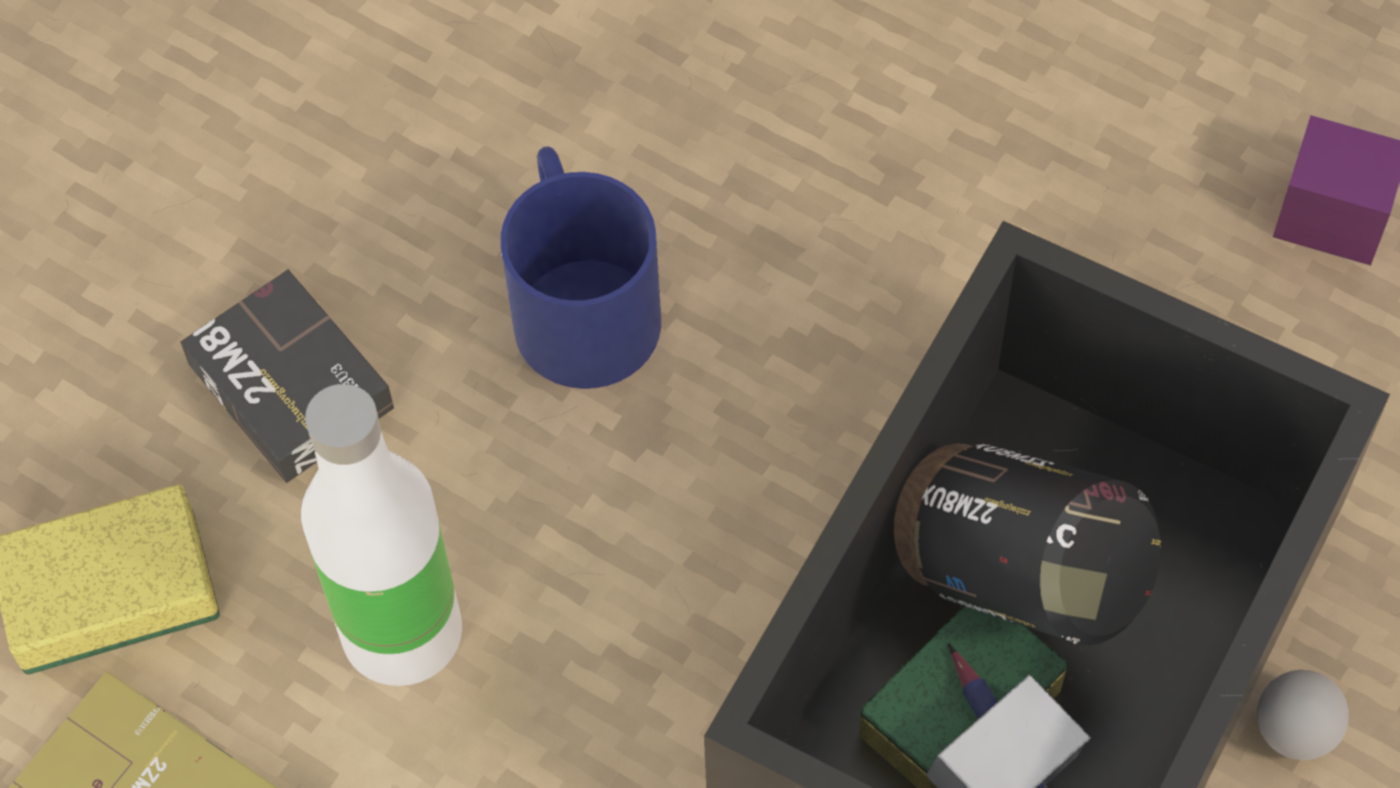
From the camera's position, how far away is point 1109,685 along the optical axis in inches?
54.33

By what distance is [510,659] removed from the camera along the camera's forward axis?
1395mm

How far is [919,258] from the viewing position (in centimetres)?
149.7

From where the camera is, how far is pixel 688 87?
155.0cm

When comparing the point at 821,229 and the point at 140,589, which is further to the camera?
the point at 821,229

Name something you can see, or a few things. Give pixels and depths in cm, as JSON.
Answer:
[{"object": "sponge", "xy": [935, 688], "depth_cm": 134.4}, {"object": "block", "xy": [1340, 190], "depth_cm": 145.1}]

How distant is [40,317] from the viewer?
1490 mm

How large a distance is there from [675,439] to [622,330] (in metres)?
0.067

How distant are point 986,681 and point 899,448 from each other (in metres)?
0.124

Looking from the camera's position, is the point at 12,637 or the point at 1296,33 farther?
the point at 1296,33

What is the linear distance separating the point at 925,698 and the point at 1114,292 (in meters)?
0.212

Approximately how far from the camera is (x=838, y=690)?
1381 millimetres

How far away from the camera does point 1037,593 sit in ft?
4.164

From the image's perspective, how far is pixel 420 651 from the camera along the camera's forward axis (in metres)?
1.360

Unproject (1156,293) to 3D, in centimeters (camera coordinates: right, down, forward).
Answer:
(21.7, -4.8, 134.7)

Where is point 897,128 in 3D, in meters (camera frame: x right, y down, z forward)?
(0.107, -0.144, 1.535)

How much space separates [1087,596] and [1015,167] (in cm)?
32.4
